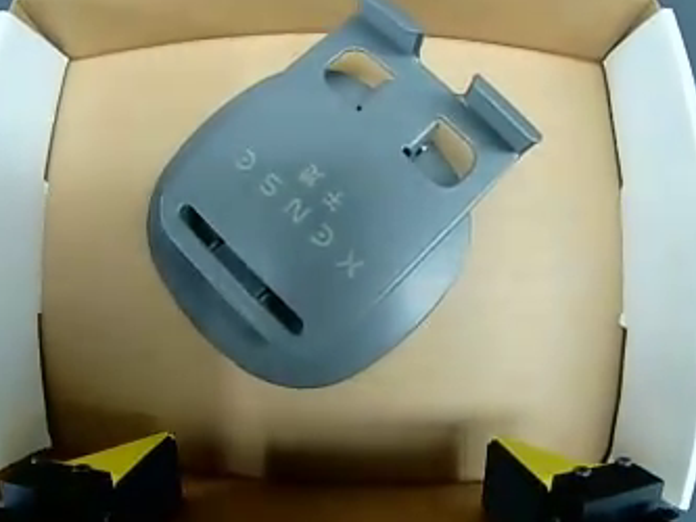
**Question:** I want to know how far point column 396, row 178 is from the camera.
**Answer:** Approx. 0.098 m.

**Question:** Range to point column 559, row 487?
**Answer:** Approx. 0.066 m.

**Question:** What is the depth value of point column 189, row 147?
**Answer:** Approx. 0.102 m.

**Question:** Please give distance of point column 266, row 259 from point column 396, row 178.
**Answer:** Approx. 0.034 m.

